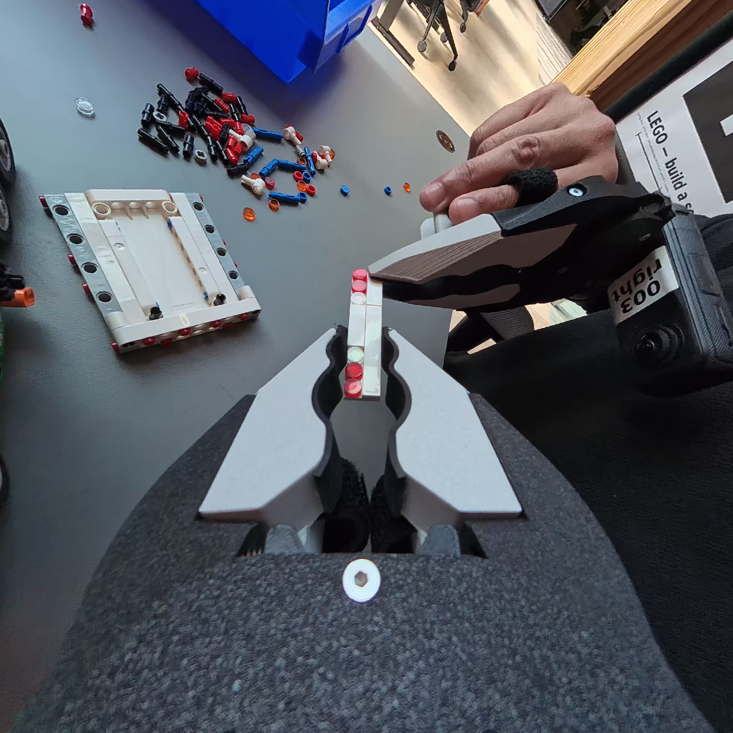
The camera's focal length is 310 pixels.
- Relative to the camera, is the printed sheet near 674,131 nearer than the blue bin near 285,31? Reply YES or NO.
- NO
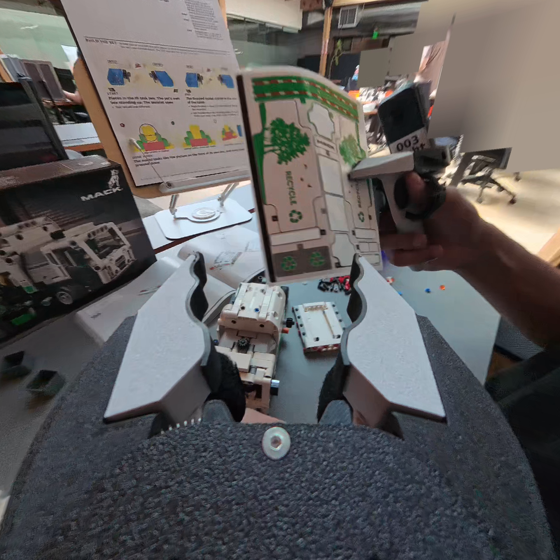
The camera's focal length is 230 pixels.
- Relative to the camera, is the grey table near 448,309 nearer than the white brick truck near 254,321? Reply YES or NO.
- NO
